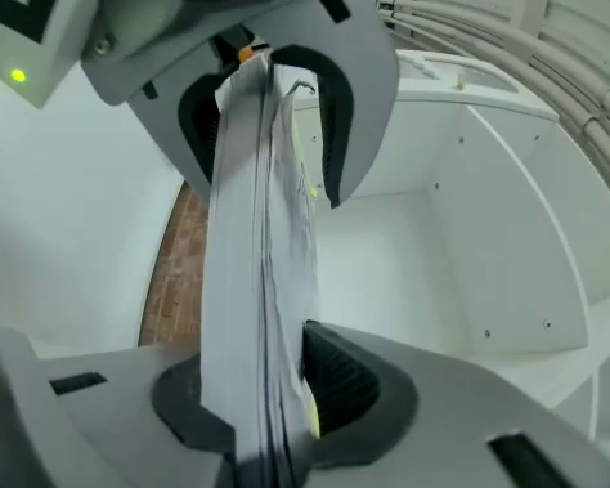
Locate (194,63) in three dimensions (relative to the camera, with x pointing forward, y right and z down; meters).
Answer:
(0.053, -0.045, -0.074)

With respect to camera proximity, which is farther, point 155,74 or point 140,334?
point 140,334

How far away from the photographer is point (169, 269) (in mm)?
537

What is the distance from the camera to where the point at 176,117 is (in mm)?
73

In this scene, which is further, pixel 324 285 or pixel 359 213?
pixel 359 213

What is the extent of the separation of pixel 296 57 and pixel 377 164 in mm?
357

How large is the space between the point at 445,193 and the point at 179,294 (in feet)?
2.385

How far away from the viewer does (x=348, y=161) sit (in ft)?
0.337

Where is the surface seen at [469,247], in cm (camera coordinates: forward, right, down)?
(30.8, 30.7, 1.4)

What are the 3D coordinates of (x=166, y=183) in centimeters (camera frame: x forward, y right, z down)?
(53.7, -46.2, -19.5)

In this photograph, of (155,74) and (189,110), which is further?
(189,110)

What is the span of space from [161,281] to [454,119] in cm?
84.6

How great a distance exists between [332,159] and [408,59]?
0.490 m

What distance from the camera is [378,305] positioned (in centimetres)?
36.4

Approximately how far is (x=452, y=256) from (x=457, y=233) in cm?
5.4

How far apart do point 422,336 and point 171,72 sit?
18.17 inches

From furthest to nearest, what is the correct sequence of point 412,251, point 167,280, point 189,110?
point 167,280, point 412,251, point 189,110

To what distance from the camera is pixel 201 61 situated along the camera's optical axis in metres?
0.053

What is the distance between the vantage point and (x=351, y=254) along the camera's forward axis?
0.415 metres

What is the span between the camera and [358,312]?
0.364 meters

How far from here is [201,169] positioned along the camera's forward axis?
3.87 inches

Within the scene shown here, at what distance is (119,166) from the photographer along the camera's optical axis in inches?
14.72

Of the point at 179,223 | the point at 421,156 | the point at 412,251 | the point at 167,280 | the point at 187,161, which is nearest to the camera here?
the point at 187,161
